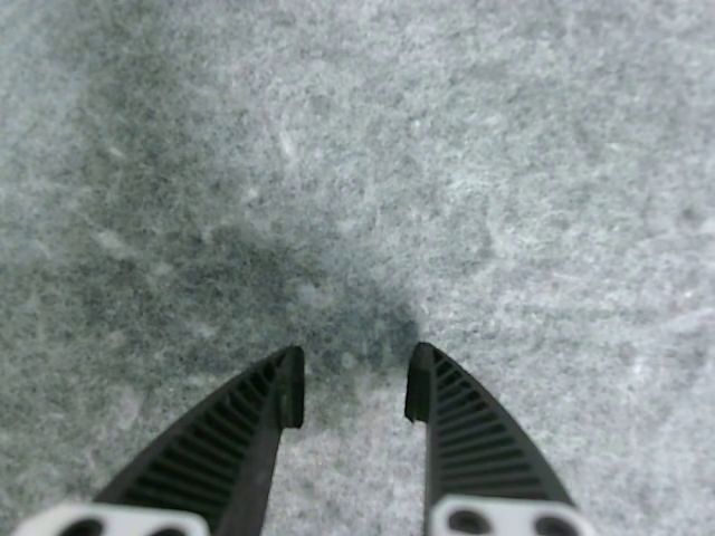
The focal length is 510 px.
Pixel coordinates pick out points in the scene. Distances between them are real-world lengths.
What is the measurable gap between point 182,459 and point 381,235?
0.069 metres

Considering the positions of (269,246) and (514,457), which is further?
(269,246)

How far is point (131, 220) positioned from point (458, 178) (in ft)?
0.285

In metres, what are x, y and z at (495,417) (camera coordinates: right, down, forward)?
(0.028, 0.030, 0.097)

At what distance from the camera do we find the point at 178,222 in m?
0.135

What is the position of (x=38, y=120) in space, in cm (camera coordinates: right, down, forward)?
(-8.5, -3.9, 13.9)

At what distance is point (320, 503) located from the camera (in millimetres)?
133

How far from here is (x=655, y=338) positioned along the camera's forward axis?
124mm

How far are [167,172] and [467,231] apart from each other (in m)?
0.080

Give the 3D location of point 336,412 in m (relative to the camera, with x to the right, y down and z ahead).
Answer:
(-0.004, 0.039, 0.132)

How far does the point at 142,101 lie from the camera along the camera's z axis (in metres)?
0.136

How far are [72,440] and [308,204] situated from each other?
0.092 meters

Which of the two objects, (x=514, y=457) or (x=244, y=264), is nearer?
(x=514, y=457)

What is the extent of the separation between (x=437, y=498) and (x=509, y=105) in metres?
0.092

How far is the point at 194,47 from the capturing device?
0.134m

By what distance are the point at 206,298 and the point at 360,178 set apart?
52 millimetres

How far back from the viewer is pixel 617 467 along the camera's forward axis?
0.125 m

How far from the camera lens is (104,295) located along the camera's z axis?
5.41 inches

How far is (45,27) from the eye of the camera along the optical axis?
139 millimetres

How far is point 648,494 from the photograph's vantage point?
0.125 m

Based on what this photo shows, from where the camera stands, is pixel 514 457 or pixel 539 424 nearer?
pixel 514 457
